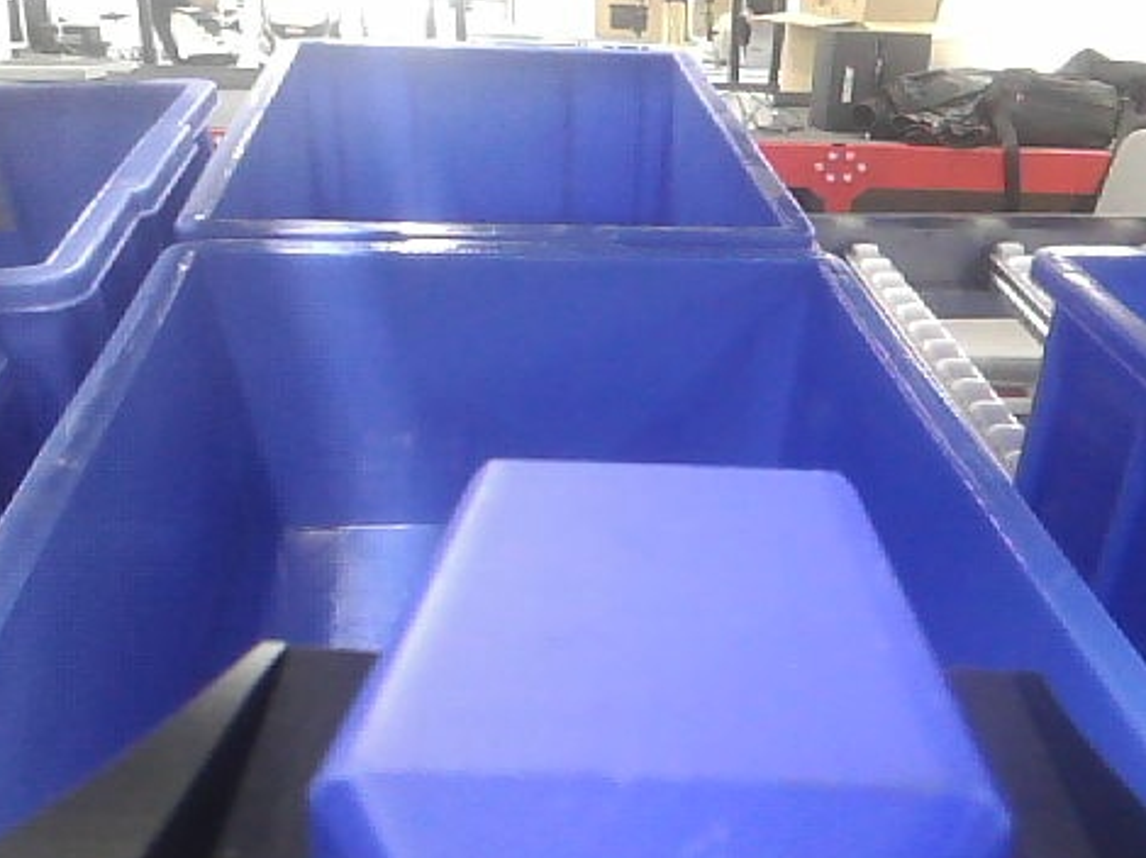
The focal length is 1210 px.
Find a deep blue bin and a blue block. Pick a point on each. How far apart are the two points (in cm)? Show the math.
Deep blue bin: at (571, 398), depth ≈ 66.1 cm
Blue block: at (654, 730), depth ≈ 7.7 cm
Difference in the image plane ≈ 6.5 cm
Depth difference = 66.1 - 7.7 = 58.4 cm
Straight-line distance = √(difference in the image plane² + depth difference²) = √(6.5² + 58.4²) = 58.8 cm
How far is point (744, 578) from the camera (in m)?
0.098
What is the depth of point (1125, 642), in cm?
37.3
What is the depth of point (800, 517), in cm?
10.9
